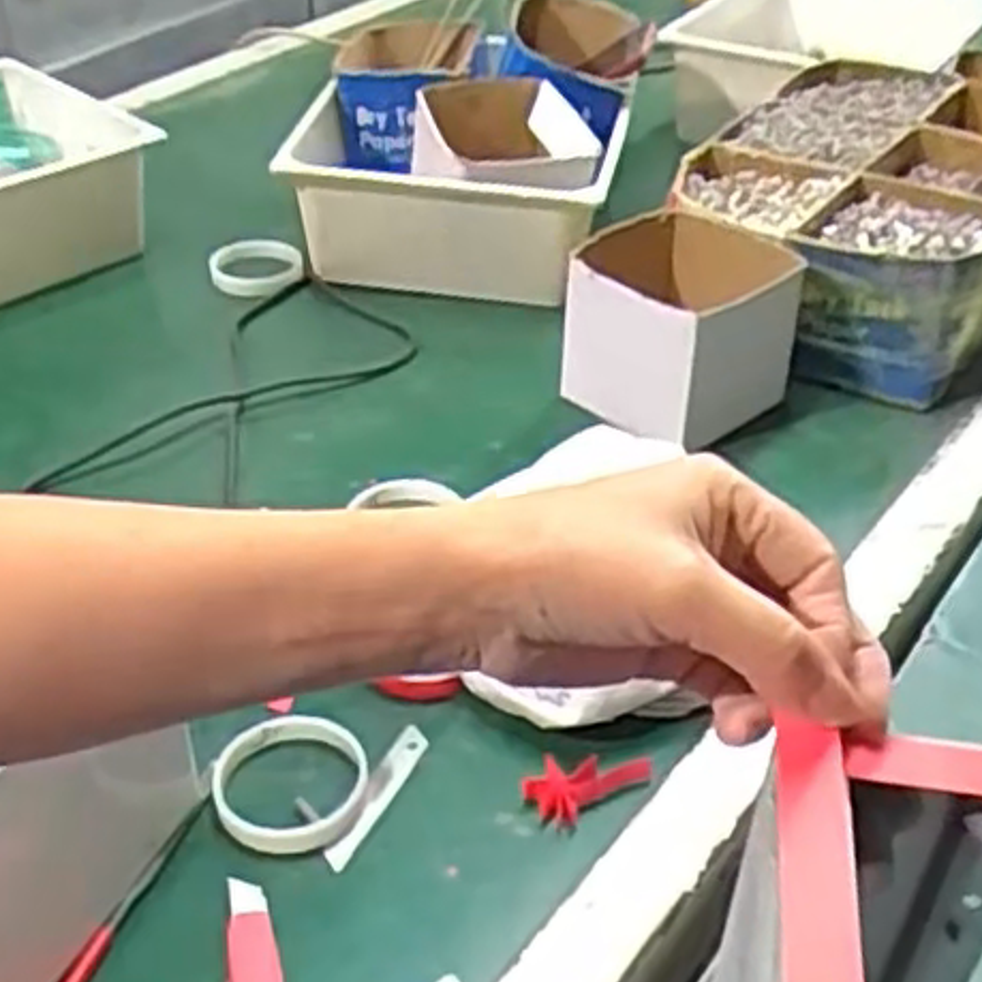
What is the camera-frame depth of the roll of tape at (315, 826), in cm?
71.8
